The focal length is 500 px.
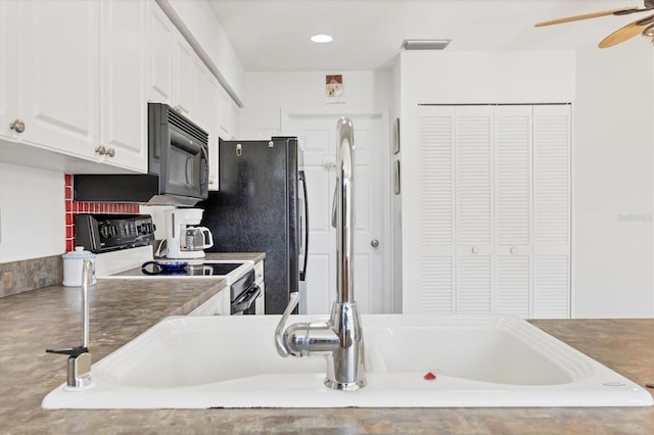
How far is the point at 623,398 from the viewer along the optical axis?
25.5 inches

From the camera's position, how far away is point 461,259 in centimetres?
396

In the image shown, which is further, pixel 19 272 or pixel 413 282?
pixel 413 282

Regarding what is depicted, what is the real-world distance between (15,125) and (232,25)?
2374 mm

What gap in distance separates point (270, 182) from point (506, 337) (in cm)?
232

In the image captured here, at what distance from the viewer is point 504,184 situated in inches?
156

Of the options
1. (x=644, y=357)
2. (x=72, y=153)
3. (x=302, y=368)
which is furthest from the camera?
(x=72, y=153)

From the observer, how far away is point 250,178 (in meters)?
3.27

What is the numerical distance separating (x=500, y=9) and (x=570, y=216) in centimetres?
178

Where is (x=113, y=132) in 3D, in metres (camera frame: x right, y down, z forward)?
(-0.72, -0.29, 1.71)

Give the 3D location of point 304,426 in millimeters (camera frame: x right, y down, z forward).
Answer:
(-27, 241, 579)

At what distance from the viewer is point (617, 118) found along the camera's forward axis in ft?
13.0

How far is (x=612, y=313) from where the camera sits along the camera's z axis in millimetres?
3994

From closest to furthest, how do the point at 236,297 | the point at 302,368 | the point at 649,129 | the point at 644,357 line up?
the point at 644,357
the point at 302,368
the point at 236,297
the point at 649,129

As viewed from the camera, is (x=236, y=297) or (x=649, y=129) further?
(x=649, y=129)

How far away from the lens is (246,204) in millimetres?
3244

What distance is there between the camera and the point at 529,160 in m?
3.97

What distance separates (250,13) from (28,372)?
108 inches

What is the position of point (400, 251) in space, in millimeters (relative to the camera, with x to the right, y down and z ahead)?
(596, 279, 4090)

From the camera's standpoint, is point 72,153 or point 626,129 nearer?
point 72,153

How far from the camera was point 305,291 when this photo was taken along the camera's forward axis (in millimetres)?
3703

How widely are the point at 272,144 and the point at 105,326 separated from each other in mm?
2240

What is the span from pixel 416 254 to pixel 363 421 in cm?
341
